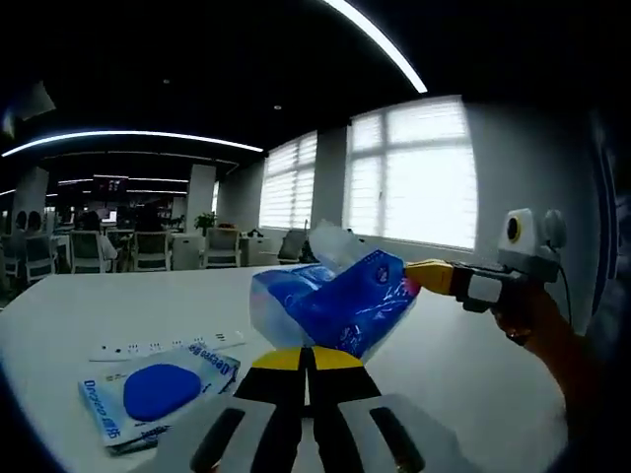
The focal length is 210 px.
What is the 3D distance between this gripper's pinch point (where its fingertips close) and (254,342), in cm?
26.5

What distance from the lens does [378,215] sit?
2622 millimetres

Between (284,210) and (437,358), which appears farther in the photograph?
(284,210)

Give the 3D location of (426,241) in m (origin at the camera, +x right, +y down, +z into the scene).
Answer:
(1.267, -0.082, 2.083)

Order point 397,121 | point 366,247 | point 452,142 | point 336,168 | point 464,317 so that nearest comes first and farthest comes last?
point 366,247 < point 464,317 < point 452,142 < point 397,121 < point 336,168

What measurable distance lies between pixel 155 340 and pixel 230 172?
6.015 meters

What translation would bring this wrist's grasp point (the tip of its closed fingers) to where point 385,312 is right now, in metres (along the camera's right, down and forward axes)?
(0.061, 0.000, 0.029)

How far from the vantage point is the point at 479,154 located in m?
1.500

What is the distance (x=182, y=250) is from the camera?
2.423 m

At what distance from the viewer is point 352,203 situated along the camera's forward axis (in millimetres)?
2966

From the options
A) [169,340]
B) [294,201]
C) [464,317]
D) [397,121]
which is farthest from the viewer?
[294,201]

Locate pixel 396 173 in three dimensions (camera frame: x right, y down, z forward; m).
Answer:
(1.077, -0.966, 2.399)

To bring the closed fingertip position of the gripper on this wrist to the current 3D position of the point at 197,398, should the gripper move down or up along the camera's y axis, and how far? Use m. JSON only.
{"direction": "down", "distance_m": 0.120}

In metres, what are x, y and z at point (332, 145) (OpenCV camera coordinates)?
(0.340, -1.773, 3.239)

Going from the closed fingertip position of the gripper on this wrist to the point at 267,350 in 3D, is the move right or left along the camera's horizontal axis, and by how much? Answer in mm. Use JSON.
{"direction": "left", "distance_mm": 74}

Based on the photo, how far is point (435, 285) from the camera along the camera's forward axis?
17.8cm

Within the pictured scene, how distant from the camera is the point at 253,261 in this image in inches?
121.06

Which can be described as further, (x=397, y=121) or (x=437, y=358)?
(x=397, y=121)

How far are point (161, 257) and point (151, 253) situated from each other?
154 mm

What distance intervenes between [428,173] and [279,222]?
3.069m

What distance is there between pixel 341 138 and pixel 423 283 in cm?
347.2

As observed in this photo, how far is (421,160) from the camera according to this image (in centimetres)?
211.4

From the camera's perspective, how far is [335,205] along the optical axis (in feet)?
10.325

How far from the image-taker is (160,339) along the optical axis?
0.897 feet

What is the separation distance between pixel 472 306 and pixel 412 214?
7.739 feet

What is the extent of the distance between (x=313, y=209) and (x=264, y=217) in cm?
166.7
